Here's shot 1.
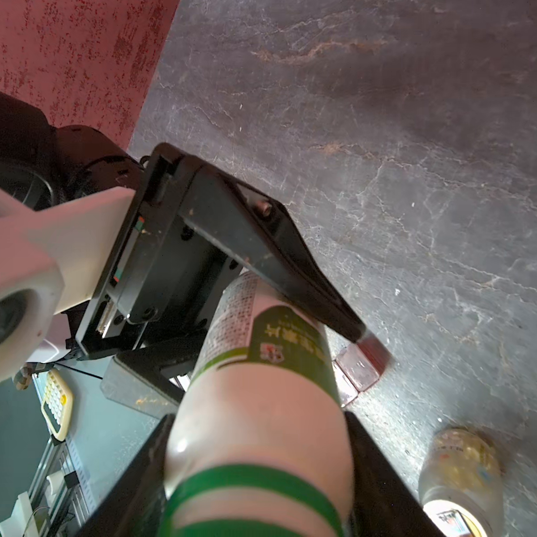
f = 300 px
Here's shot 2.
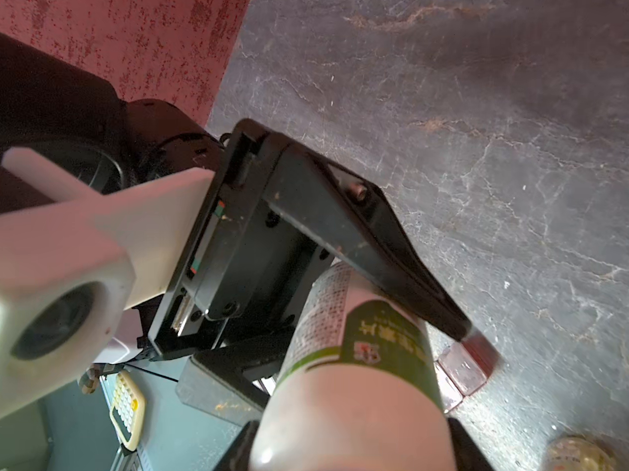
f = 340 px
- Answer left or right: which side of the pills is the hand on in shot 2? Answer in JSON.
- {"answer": "left"}
